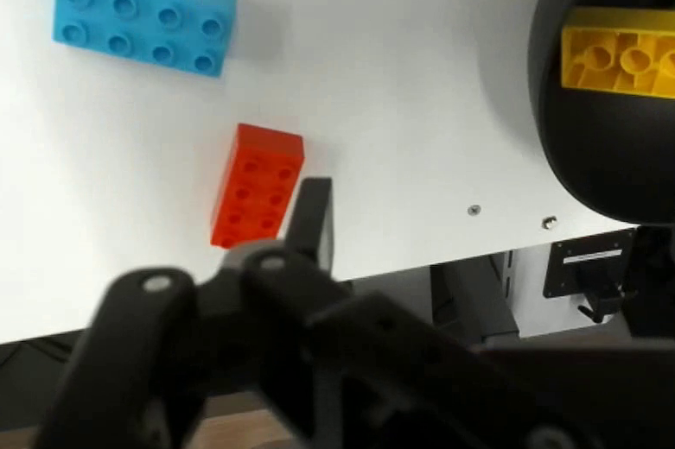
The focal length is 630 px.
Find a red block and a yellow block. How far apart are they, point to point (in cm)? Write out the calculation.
Red block: at (265, 154), depth ≈ 29.4 cm
Yellow block: at (634, 50), depth ≈ 27.1 cm
Offset in the image plane ≈ 16.8 cm
Depth offset = 29.4 - 27.1 = 2.3 cm
Straight-line distance = √(offset in the image plane² + depth offset²) = √(16.8² + 2.3²) = 17.0 cm
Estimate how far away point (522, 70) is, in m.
0.308
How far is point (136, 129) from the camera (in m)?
0.297
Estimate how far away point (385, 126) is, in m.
0.315
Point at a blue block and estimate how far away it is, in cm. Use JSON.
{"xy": [138, 14], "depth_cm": 24.7}
